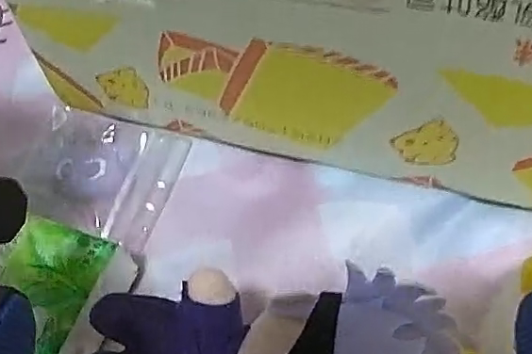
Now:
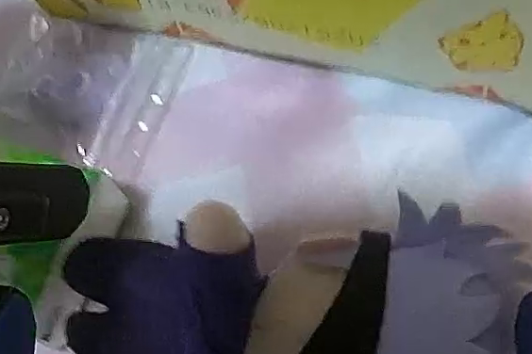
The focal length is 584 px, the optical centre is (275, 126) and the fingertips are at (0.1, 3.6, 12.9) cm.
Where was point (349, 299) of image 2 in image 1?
[308, 339]
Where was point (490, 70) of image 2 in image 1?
[432, 163]
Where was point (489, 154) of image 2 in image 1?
[432, 231]
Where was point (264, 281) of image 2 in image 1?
[247, 328]
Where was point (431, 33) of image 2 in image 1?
[384, 135]
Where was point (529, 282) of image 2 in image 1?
[448, 327]
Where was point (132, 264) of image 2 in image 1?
[143, 313]
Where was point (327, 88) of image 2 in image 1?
[301, 178]
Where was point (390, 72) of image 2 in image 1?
[353, 165]
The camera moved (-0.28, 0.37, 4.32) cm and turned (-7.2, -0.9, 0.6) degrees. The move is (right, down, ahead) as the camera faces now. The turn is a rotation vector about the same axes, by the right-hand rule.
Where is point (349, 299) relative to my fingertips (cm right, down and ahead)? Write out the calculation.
In image 1: (308, 339)
Lens distortion: too large to triangulate
Estimated depth ≈ 11.0 cm
Right of the camera ≈ 1.5 cm
Down from the camera ≈ 3.4 cm
From the fingertips = (right, down, depth) - fingertips = (1.5, 3.4, 11.0) - (0.1, 3.6, 12.9) = (1.4, -0.2, -1.9) cm
If I closed now, would that point be between the fingertips? yes
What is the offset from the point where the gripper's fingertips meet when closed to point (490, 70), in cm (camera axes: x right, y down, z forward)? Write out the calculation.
In image 1: (432, 163)
Lens distortion: too large to triangulate
Estimated depth ≈ 16.8 cm
Right of the camera ≈ 6.5 cm
Down from the camera ≈ -1.7 cm
From the fingertips = (right, down, depth) - fingertips = (6.5, -1.7, 16.8) - (0.1, 3.6, 12.9) = (6.4, -5.3, 3.9) cm
If I closed now, would that point be between the fingertips? no
